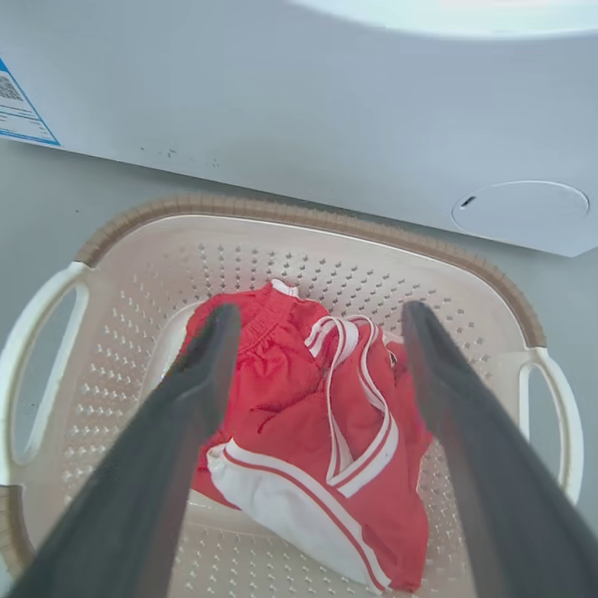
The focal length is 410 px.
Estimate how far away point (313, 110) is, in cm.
29.0
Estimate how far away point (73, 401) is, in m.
0.236
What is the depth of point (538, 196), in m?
0.347
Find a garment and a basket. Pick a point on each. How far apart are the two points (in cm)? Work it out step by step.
Garment: at (315, 450), depth ≈ 29.3 cm
Basket: at (195, 246), depth ≈ 29.2 cm
Offset in the image plane ≈ 16.8 cm
Depth offset = 29.3 - 29.2 = 0.1 cm
Total distance = √(offset in the image plane² + depth offset²) = √(16.8² + 0.1²) = 16.8 cm
